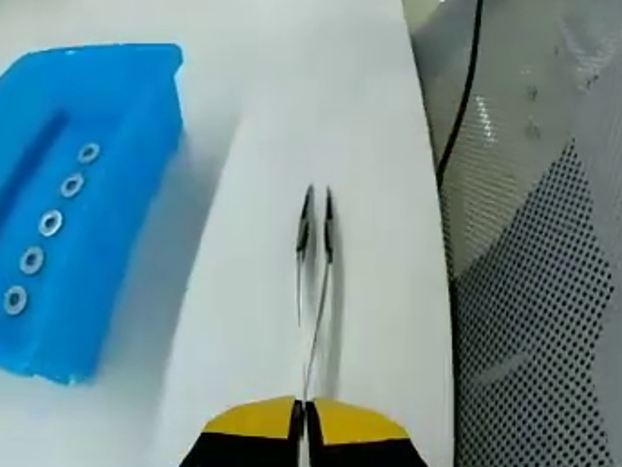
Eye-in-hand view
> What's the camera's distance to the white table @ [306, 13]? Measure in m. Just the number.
0.297
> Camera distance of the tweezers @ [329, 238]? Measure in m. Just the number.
0.177
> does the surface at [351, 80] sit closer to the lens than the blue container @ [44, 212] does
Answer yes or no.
No
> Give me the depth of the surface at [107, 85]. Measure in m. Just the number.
0.188
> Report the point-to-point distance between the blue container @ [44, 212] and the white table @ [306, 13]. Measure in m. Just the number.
0.265
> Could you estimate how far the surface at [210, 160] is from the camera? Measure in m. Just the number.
0.200
